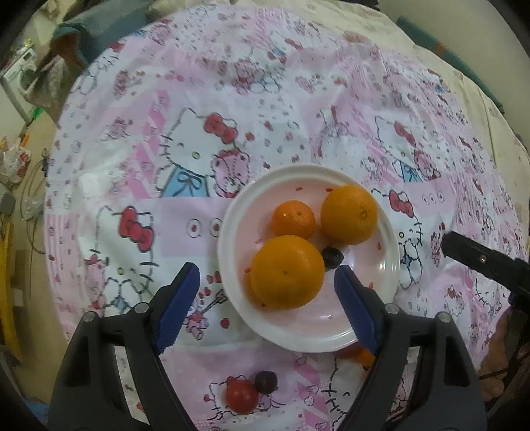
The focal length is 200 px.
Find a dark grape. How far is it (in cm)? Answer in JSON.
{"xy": [266, 382], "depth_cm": 14.2}
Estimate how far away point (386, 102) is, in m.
0.32
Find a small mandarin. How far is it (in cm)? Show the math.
Pixel: (294, 219)
Edge pixels: (271, 216), (316, 221)
Size in the image = sqrt((316 - 271)^2 + (221 - 216)^2) = 45 px
Actual size: about 4.4 cm
Distance from the camera = focal length * actual size / size in the image = 200 * 4.4 / 45 = 19.6 cm
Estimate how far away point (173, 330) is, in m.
0.07
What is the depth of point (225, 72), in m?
0.27
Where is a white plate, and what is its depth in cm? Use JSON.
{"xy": [388, 265], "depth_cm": 20.0}
